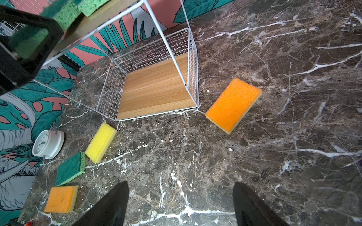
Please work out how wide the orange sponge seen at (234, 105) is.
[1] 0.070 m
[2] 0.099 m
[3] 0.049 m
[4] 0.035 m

[1] 0.070 m

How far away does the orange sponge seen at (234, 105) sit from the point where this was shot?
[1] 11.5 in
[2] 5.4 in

[1] 11.5 in

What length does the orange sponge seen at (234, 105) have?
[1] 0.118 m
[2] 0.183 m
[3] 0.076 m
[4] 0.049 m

[1] 0.118 m

